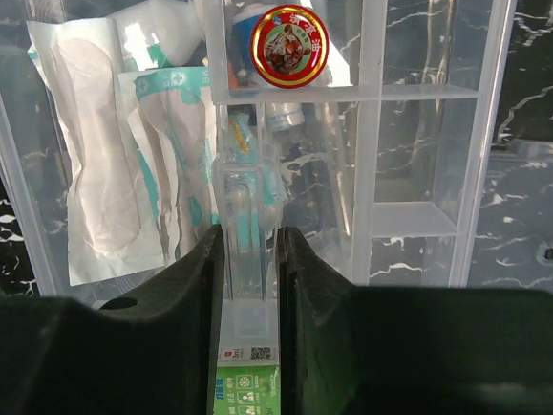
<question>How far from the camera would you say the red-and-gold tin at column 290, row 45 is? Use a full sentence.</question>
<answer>The distance between the lens and the red-and-gold tin at column 290, row 45 is 12 centimeters.</answer>
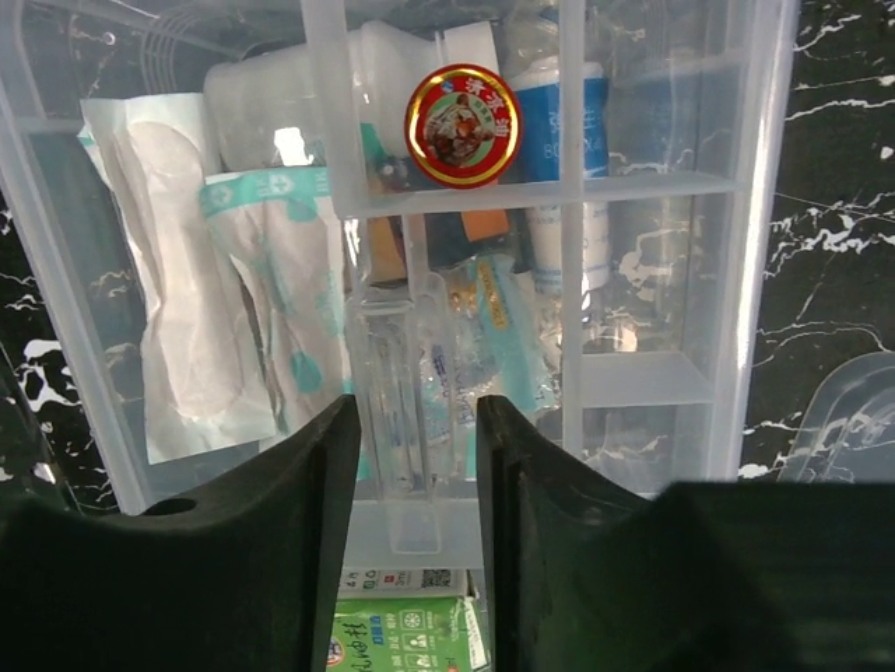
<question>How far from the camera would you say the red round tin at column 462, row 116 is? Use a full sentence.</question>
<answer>The distance between the lens and the red round tin at column 462, row 116 is 12 centimeters.</answer>
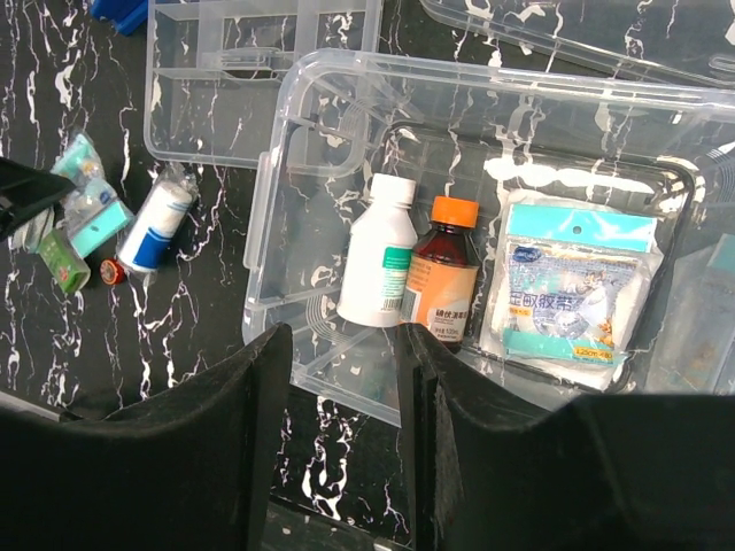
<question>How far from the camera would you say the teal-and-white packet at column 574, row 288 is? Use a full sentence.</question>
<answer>The distance between the lens and the teal-and-white packet at column 574, row 288 is 26 centimeters.</answer>
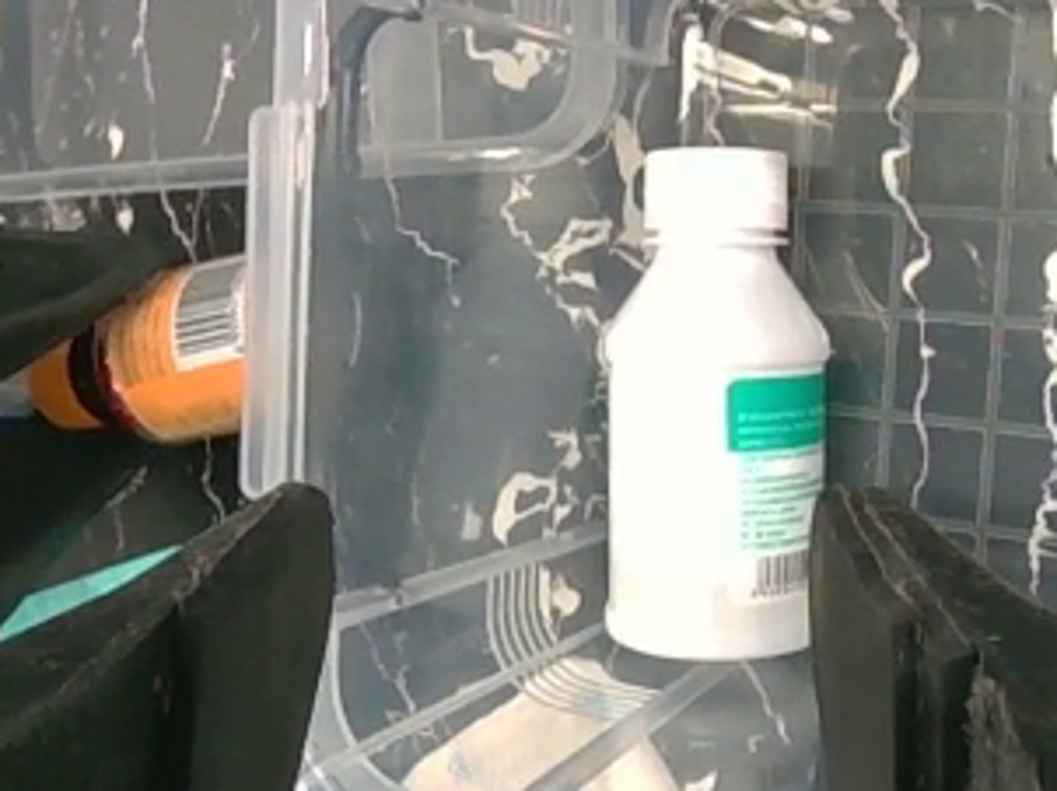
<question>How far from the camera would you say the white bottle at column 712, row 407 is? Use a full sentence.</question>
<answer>The distance between the lens and the white bottle at column 712, row 407 is 26 centimeters.</answer>
